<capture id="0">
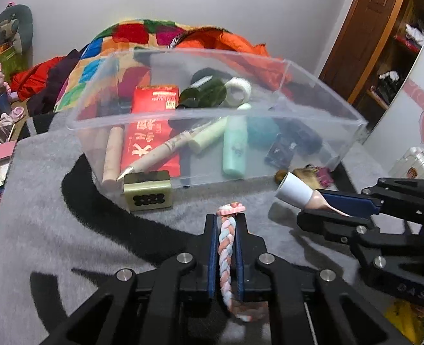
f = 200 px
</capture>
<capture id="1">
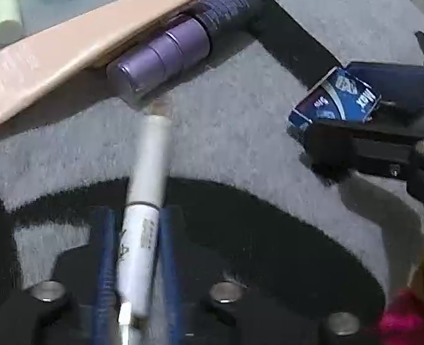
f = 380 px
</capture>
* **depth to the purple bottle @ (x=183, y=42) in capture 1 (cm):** 15.6
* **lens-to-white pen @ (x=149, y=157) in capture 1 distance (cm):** 13.4
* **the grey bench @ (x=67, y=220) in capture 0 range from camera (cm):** 11.9
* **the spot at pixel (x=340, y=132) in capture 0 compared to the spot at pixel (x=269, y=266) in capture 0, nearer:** spot at pixel (x=269, y=266) in capture 0
